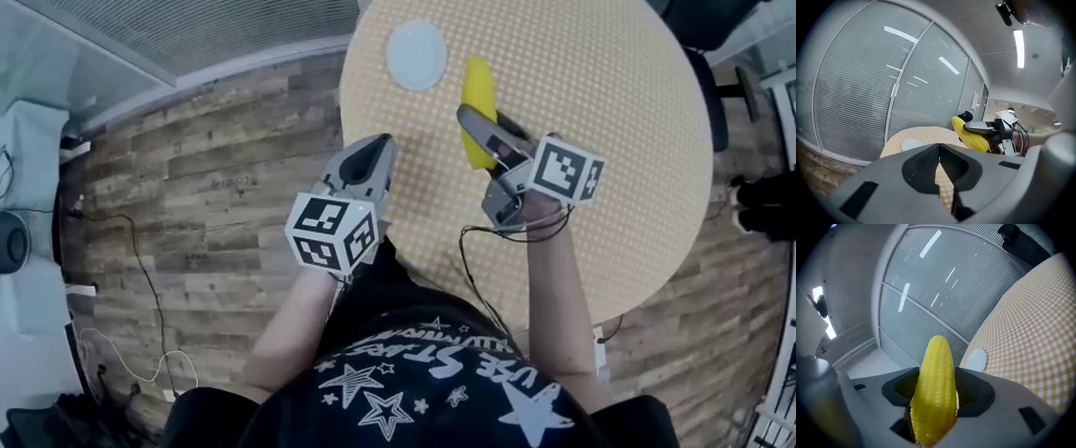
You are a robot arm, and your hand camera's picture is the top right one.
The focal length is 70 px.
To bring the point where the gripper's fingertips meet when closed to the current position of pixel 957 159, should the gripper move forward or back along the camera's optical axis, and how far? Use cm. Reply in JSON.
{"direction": "back", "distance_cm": 4.5}

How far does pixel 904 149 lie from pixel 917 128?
1.217 feet

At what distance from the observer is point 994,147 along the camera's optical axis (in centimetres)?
14.4

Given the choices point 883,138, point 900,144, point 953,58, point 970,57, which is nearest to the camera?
point 900,144

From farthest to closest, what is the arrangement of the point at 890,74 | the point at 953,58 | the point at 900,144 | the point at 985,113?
the point at 985,113, the point at 953,58, the point at 890,74, the point at 900,144

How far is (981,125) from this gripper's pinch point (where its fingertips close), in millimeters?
120

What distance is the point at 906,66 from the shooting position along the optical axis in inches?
23.76

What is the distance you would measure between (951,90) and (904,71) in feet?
2.491

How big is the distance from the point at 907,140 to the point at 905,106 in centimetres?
45.1

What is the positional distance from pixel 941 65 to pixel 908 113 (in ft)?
2.654

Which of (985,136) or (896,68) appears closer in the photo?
(985,136)

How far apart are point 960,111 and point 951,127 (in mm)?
392

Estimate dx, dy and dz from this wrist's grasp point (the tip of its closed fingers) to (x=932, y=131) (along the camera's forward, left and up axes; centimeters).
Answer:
(58.0, 5.2, -16.4)

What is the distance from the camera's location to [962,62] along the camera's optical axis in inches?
42.42

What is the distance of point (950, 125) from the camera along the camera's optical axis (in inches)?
49.27

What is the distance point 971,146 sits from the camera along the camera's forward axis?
15.1 centimetres

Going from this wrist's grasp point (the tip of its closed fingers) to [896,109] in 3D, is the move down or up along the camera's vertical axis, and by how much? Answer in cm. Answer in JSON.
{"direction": "up", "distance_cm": 8.1}

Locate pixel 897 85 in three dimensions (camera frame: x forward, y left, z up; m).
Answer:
(0.602, 0.406, 0.272)

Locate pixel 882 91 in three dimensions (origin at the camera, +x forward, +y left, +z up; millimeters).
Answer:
(533, 535, 203)

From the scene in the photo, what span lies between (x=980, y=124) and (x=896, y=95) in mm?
746

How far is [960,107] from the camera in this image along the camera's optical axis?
4.247ft

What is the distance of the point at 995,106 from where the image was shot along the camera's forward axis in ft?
7.597

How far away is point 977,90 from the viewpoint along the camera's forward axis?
164.4 centimetres

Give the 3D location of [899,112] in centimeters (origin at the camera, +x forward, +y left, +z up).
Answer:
(67.8, 41.5, -0.1)

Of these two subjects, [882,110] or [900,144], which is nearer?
[900,144]

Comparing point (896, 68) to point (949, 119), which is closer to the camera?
point (896, 68)

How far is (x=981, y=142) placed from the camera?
14.1 cm
